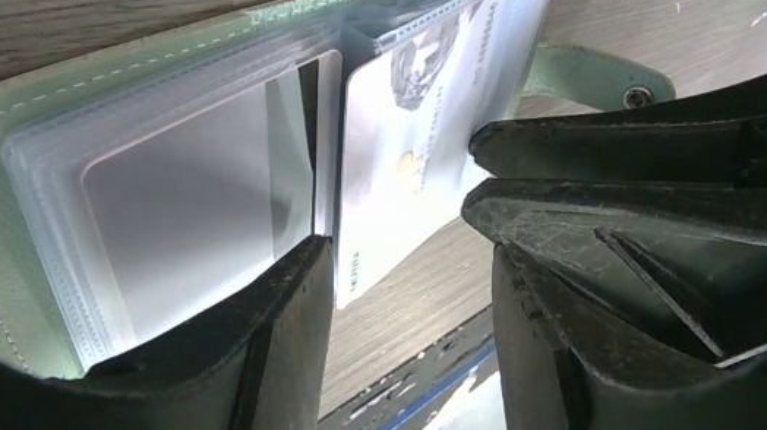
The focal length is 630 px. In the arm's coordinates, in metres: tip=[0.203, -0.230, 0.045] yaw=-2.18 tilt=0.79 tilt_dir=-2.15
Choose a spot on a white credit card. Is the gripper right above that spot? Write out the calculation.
White credit card: pixel (422, 87)
Spot straight below the gripper: (355, 201)
Error right in the picture ≈ 0.024 m
Error up in the picture ≈ 0.023 m
Picture right, in the arm's axes = (cos(yaw), sin(yaw)) = (cos(-2.18), sin(-2.18)) = (-0.572, -0.820)
Picture up, in the arm's axes = (-sin(yaw), cos(yaw)) = (0.820, -0.572)
Move = error right × picture right + error up × picture up = 0.024 × (-0.572, -0.820) + 0.023 × (0.820, -0.572) = (0.005, -0.033) m
New position = tip + move = (0.203, -0.230) + (0.005, -0.033) = (0.208, -0.263) m
Distance to move = √(0.005² + (-0.033)²) = 0.033 m
Lined up (within 0.02 m)? 0.033 ≥ 0.02, so no
